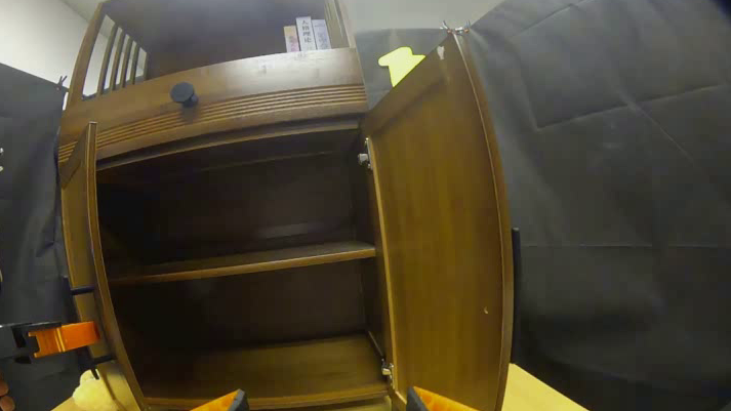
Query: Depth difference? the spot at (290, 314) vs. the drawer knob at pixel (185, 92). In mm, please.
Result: 378 millimetres
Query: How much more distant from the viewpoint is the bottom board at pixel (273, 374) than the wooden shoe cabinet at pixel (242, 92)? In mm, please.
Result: 92 millimetres
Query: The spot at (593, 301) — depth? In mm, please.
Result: 652 millimetres
